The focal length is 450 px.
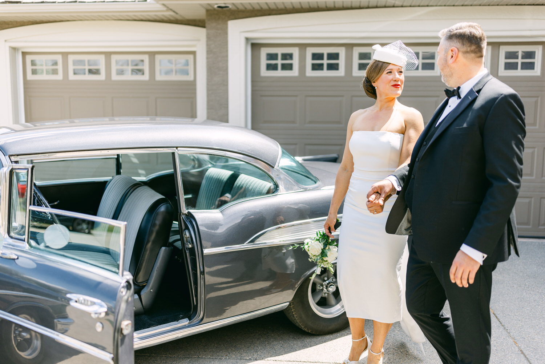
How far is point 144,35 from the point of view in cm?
676

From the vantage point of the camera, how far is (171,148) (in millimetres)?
2793

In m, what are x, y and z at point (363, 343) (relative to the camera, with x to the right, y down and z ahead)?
(0.56, 1.00, 2.78)

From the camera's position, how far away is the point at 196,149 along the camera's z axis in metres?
2.88

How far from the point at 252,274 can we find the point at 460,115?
1572 mm

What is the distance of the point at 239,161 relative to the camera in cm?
304

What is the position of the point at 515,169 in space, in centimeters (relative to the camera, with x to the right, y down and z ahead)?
(98, -5, 180)

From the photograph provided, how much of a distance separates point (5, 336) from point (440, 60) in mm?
2329

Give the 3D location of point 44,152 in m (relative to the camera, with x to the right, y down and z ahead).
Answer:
(-1.25, -0.16, 2.45)

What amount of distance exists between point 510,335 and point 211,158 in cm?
260

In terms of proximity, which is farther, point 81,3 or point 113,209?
point 81,3

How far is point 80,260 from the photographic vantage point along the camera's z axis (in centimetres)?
203

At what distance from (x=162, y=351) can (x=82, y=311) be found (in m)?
1.44

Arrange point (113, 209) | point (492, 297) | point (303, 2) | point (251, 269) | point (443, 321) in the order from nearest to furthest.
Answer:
point (443, 321) < point (251, 269) < point (113, 209) < point (492, 297) < point (303, 2)

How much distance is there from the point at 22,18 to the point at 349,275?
21.7 ft

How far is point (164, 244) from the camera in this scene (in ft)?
9.87

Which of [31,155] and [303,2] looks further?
[303,2]

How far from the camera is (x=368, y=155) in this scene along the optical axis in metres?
2.61

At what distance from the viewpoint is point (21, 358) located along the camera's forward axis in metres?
1.98

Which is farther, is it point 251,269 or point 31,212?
point 251,269

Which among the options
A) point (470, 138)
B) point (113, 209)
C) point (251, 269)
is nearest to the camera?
point (470, 138)

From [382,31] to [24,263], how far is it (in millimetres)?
5361

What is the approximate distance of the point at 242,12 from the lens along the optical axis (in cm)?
620
